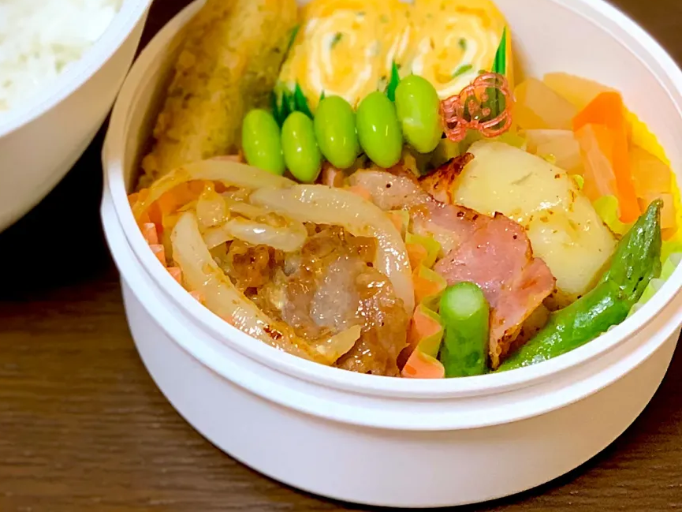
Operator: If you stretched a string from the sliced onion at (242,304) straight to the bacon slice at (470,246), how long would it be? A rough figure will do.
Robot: 2 inches.
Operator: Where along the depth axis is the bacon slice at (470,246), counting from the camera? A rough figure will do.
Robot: 11 inches.
